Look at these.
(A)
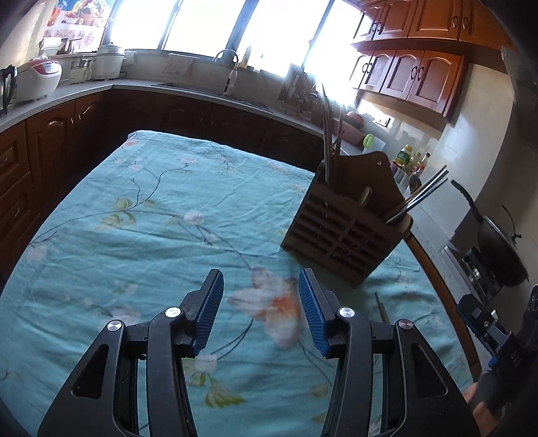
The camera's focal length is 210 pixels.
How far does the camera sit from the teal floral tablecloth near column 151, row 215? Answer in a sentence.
Along the camera's viewing axis, the teal floral tablecloth near column 151, row 215 is 26.3 centimetres out.

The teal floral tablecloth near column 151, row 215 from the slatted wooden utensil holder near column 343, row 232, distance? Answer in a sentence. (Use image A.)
The straight-line distance between the teal floral tablecloth near column 151, row 215 and the slatted wooden utensil holder near column 343, row 232 is 26.2 centimetres.

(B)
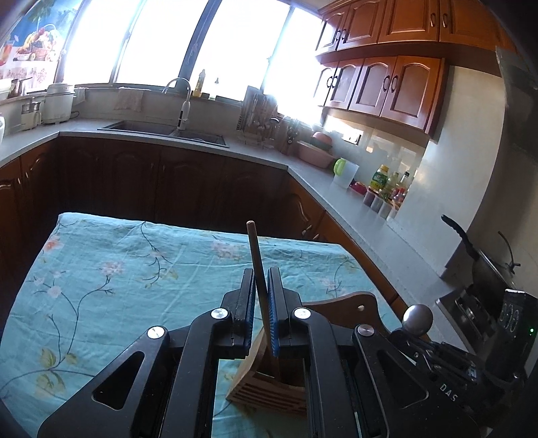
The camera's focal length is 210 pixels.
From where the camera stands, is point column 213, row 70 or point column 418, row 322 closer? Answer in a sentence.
Comparing point column 213, row 70 and point column 418, row 322, the smaller distance from the camera belongs to point column 418, row 322.

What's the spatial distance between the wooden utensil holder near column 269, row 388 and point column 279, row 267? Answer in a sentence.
The wooden utensil holder near column 269, row 388 and point column 279, row 267 sit about 31.7 centimetres from each other.

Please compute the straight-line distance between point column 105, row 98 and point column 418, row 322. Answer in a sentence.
The Euclidean distance from point column 105, row 98 to point column 418, row 322 measures 194.2 centimetres.

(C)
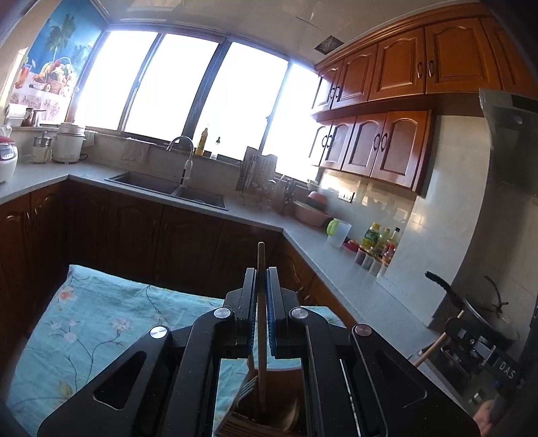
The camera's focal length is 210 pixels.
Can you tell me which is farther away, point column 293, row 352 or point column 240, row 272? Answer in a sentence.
Seen from the camera, of point column 293, row 352 and point column 240, row 272 the further one is point column 240, row 272.

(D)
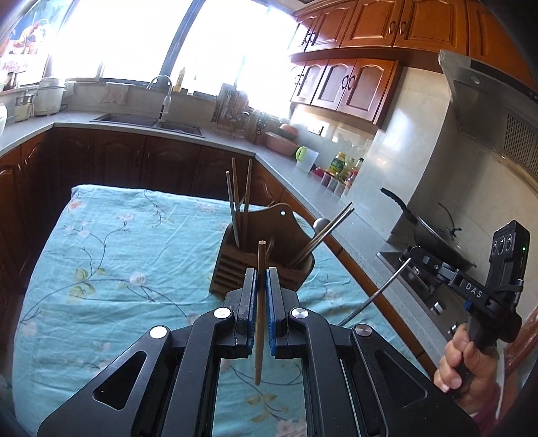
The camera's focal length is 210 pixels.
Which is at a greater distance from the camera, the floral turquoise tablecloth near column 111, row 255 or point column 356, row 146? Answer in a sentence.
When the floral turquoise tablecloth near column 111, row 255 and point column 356, row 146 are compared by camera distance, the farther is point column 356, row 146.

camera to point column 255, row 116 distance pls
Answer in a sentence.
The range from the camera to point column 255, row 116 is 155.7 centimetres.

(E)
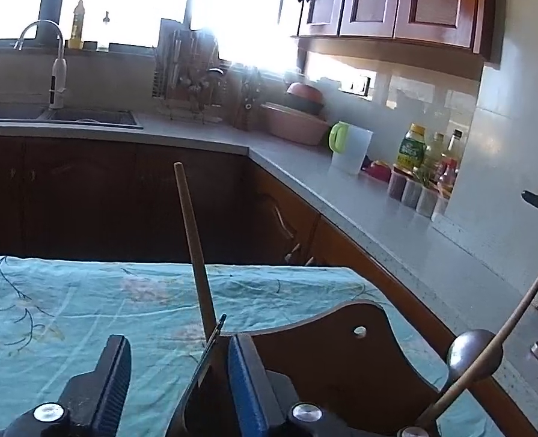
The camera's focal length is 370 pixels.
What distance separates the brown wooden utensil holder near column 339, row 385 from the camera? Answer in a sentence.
The camera sees the brown wooden utensil holder near column 339, row 385 at a depth of 18.3 centimetres.

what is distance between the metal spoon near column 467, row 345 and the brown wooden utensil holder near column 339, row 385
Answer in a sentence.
The metal spoon near column 467, row 345 and the brown wooden utensil holder near column 339, row 385 sit about 8.3 centimetres from each other.

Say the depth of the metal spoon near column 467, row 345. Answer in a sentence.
The z-distance from the camera to the metal spoon near column 467, row 345 is 18.8 centimetres.

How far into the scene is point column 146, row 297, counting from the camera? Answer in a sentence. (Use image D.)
The distance from the camera to point column 146, row 297 is 29.1 centimetres.

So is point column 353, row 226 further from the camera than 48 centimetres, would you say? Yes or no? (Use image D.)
Yes

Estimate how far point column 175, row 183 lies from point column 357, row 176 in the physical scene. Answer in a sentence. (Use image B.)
The estimated distance from point column 175, row 183 to point column 357, row 176 is 119.5 centimetres.

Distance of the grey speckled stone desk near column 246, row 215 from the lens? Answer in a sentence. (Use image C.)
From where the picture was taken, the grey speckled stone desk near column 246, row 215 is about 129.2 centimetres away.

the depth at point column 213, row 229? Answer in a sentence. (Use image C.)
Point column 213, row 229 is at a depth of 117.6 centimetres.

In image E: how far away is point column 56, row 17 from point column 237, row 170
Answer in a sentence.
The Euclidean distance from point column 237, row 170 to point column 56, row 17 measures 115.6 centimetres.

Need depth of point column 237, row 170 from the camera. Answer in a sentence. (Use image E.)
From the lens, point column 237, row 170 is about 123.6 centimetres away.

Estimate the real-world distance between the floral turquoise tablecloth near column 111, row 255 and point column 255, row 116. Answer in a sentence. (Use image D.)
The distance separating the floral turquoise tablecloth near column 111, row 255 and point column 255, row 116 is roughly 156.1 centimetres.

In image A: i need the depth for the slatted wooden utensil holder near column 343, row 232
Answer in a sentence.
Relative to the camera, the slatted wooden utensil holder near column 343, row 232 sits at a depth of 25.9 centimetres.

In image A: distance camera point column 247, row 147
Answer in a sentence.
The depth of point column 247, row 147 is 124.8 centimetres.

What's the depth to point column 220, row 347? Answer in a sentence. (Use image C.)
The distance from the camera to point column 220, row 347 comes out to 6.6 centimetres.

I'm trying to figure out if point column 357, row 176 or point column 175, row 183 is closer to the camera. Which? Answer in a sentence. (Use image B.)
Of point column 357, row 176 and point column 175, row 183, the shallower in depth is point column 175, row 183.

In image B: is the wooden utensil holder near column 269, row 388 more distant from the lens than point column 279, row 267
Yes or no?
No

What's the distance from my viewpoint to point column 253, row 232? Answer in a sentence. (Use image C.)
Seen from the camera, point column 253, row 232 lies at a depth of 123.4 centimetres.

